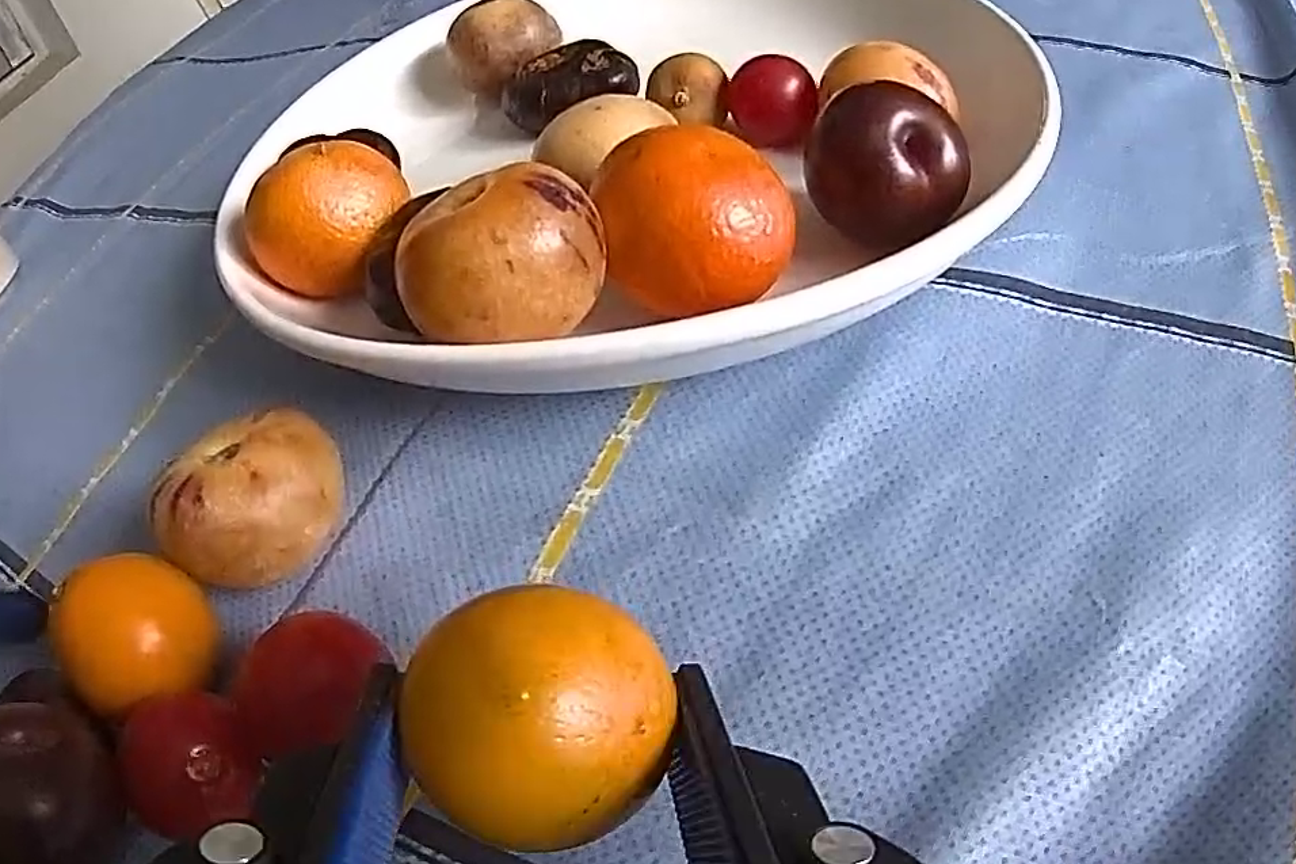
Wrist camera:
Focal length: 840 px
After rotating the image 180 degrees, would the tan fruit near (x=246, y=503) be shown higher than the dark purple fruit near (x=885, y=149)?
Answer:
Yes.
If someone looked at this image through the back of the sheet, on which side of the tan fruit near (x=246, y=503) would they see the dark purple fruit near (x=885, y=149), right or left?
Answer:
Left.
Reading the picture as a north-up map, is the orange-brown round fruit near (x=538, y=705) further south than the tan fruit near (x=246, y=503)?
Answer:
Yes.
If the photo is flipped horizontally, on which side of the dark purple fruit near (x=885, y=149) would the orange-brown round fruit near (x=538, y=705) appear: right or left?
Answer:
Right.
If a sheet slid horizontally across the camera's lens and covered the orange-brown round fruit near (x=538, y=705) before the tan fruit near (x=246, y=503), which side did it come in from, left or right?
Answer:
Right.
